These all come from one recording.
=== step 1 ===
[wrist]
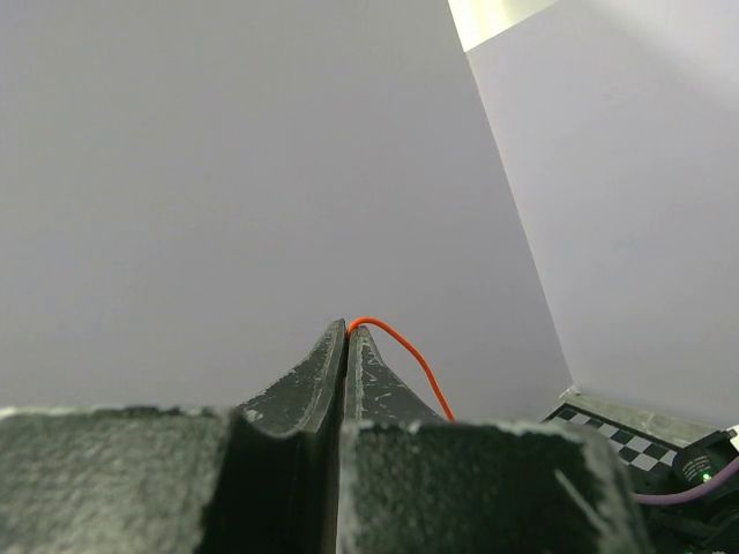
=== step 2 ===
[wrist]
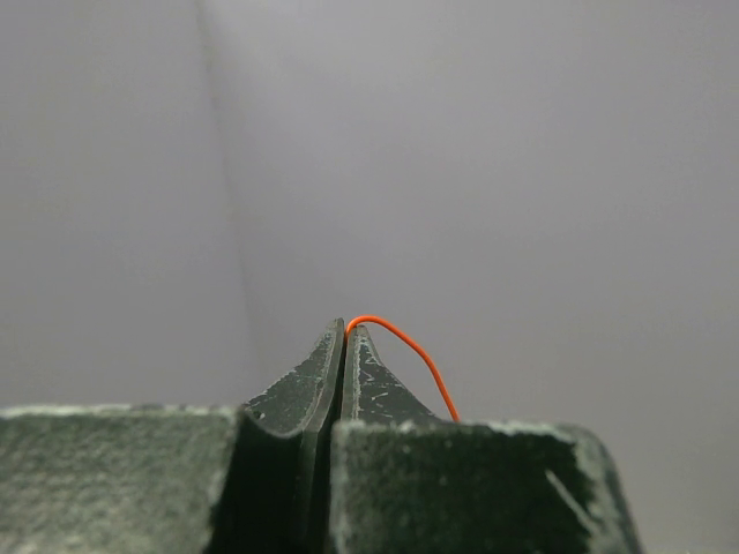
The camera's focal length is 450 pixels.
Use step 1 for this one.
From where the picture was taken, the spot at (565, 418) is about 106.7cm away.
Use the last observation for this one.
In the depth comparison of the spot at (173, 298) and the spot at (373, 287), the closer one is the spot at (173, 298).
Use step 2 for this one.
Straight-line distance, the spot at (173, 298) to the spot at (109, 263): 9.9cm.
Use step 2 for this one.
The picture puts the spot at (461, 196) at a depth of 56.8cm.
